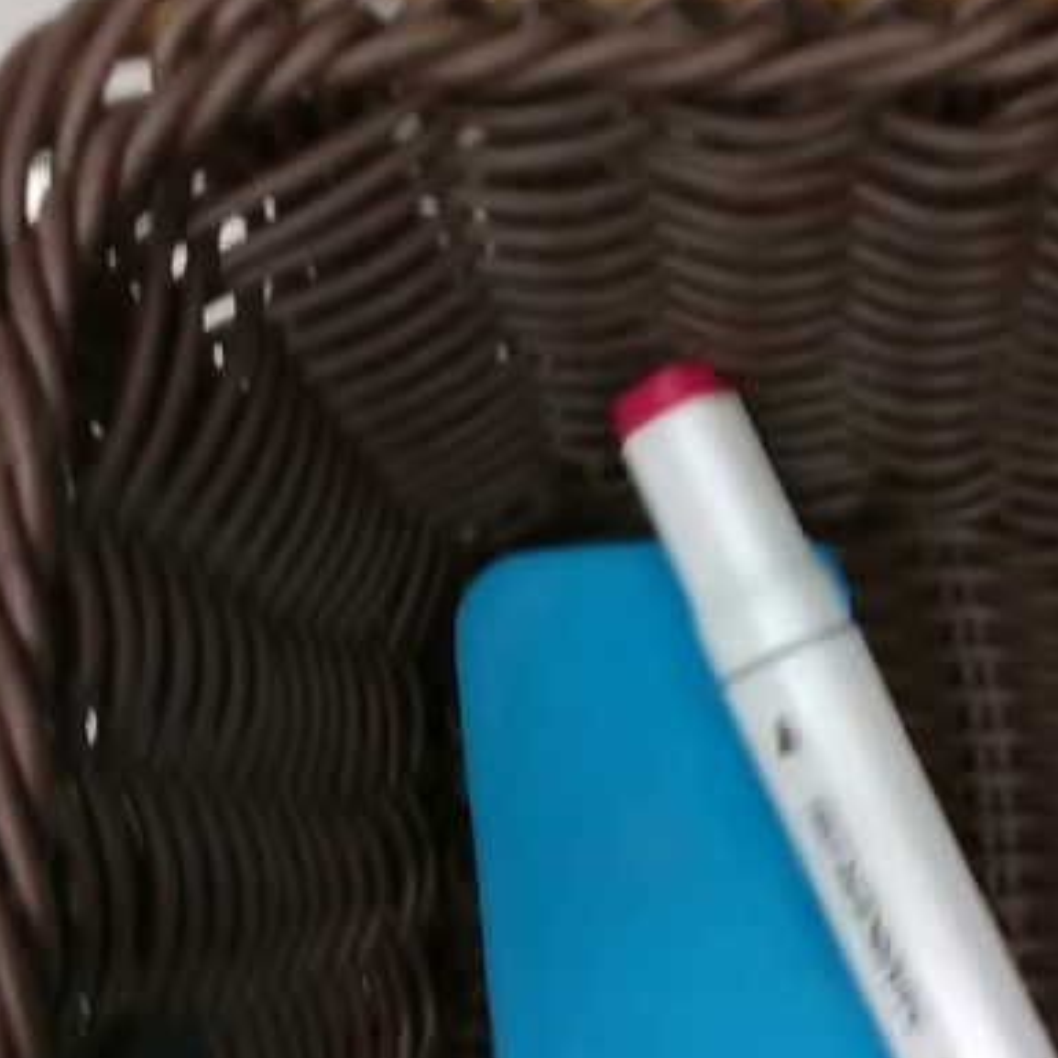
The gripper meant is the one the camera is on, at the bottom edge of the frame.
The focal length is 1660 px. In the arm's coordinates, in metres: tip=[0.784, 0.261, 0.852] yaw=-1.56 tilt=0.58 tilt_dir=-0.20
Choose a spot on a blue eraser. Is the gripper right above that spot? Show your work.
Blue eraser: pixel (633, 998)
Going straight down, the gripper lands at: (633, 984)
Offset right in the image ≈ 0.000 m
Offset up in the image ≈ -0.002 m
Image right, in the arm's axes = (cos(yaw), sin(yaw)) = (cos(-1.56), sin(-1.56)) = (0.011, -1.000)
Image up, in the arm's axes = (-sin(yaw), cos(yaw)) = (1.000, 0.011)
Move = offset right × image right + offset up × image up = 0.000 × (0.011, -1.000) + (-0.002) × (1.000, 0.011) = (-0.002, 0.000) m
New position = tip + move = (0.784, 0.261) + (-0.002, 0.000) = (0.782, 0.261) m
Length of the move = √((-0.002)² + 0.000²) = 0.002 m
Lined up (within 0.02 m)? 0.002 < 0.02, so yes
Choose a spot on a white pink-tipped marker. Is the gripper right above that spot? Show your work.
White pink-tipped marker: pixel (856, 836)
Going straight down, the gripper lands at: (633, 984)
Offset right in the image ≈ 0.029 m
Offset up in the image ≈ 0.022 m
Image right, in the arm's axes = (cos(yaw), sin(yaw)) = (cos(-1.56), sin(-1.56)) = (0.011, -1.000)
Image up, in the arm's axes = (-sin(yaw), cos(yaw)) = (1.000, 0.011)
Move = offset right × image right + offset up × image up = 0.029 × (0.011, -1.000) + 0.022 × (1.000, 0.011) = (0.022, -0.029) m
New position = tip + move = (0.784, 0.261) + (0.022, -0.029) = (0.806, 0.232) m
Length of the move = √(0.022² + (-0.029)²) = 0.036 m
Lined up (within 0.02 m)? 0.036 ≥ 0.02, so no
